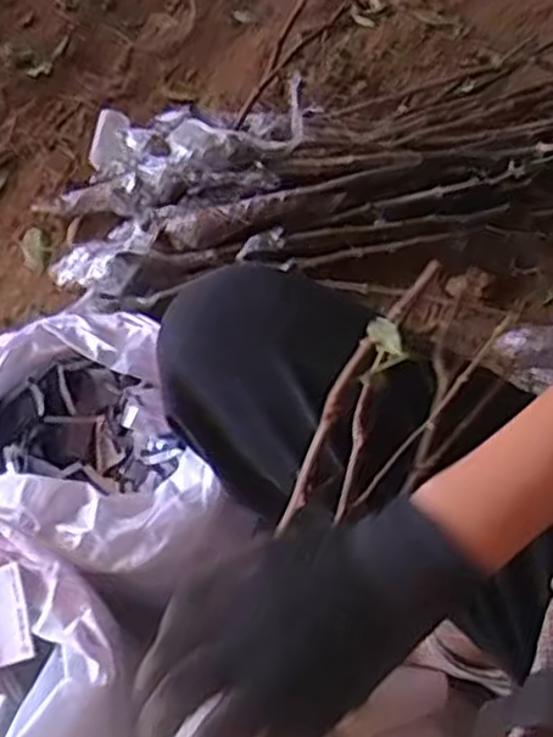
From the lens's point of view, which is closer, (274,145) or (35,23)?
(274,145)

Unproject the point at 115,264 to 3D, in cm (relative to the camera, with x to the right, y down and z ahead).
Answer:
(-18.9, -12.2, 98.7)

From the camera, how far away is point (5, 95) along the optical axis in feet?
4.03

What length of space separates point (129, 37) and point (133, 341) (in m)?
0.66

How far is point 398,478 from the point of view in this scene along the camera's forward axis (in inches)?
21.53

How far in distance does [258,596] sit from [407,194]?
2.279 feet

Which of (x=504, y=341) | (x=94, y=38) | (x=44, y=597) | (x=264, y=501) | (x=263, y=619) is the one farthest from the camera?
(x=94, y=38)

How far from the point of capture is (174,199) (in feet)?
3.37

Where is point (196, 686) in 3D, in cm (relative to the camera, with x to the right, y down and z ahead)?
(-3.6, 14.5, 38.3)

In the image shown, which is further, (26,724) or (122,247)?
(122,247)

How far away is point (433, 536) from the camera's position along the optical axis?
40.6cm

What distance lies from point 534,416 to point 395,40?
96.2 cm

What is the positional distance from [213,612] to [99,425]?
0.47 metres

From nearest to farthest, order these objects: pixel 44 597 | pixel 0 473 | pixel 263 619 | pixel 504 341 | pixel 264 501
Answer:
pixel 263 619 → pixel 264 501 → pixel 44 597 → pixel 0 473 → pixel 504 341

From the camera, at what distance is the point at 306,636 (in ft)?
1.28

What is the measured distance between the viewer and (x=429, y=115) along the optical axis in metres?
1.06

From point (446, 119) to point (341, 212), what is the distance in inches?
7.66

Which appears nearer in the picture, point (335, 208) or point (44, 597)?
point (44, 597)

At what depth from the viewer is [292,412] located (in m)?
0.55

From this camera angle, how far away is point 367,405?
536 mm

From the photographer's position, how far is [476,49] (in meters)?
1.20

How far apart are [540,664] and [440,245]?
61.0 cm

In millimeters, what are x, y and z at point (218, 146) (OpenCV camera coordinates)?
(-68, -262, 985)
